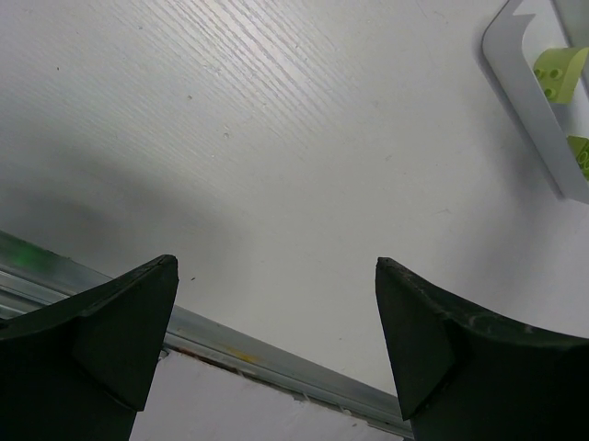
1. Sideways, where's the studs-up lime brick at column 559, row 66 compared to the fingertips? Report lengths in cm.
24.2 centimetres to the right
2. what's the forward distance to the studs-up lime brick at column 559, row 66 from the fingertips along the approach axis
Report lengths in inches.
roughly 8.9 inches
